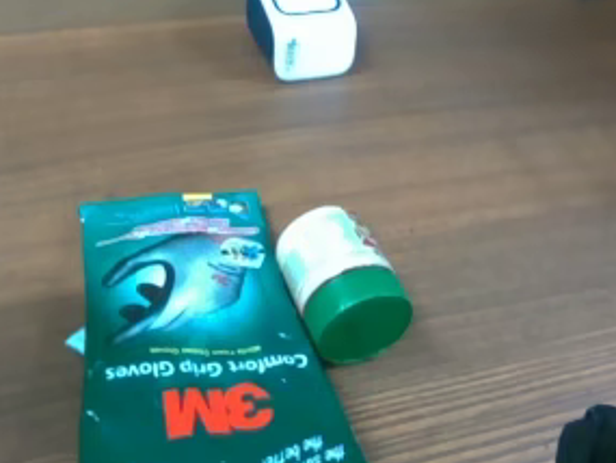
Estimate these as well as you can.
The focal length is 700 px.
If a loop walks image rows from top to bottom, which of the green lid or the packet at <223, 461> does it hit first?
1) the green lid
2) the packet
1) the green lid
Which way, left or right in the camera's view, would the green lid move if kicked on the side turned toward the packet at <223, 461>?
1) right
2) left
1) right
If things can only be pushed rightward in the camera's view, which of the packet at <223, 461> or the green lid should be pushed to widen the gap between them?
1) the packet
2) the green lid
2) the green lid
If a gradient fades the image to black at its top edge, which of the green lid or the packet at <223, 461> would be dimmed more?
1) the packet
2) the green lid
2) the green lid
